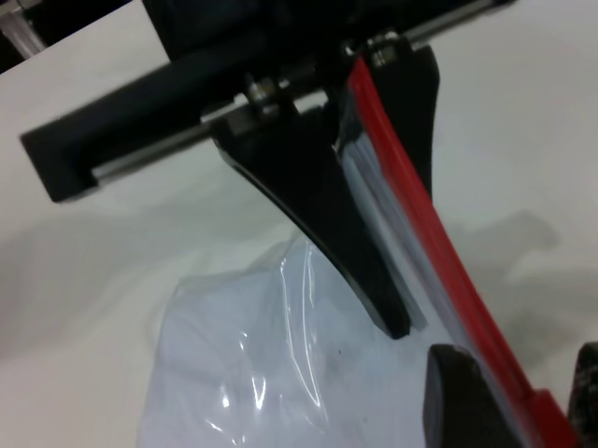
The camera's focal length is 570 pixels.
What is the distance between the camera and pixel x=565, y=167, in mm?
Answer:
292
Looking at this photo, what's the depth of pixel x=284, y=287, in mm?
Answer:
302
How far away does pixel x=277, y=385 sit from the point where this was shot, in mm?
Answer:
269
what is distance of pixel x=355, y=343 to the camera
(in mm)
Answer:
270
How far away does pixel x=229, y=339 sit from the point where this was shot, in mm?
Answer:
294
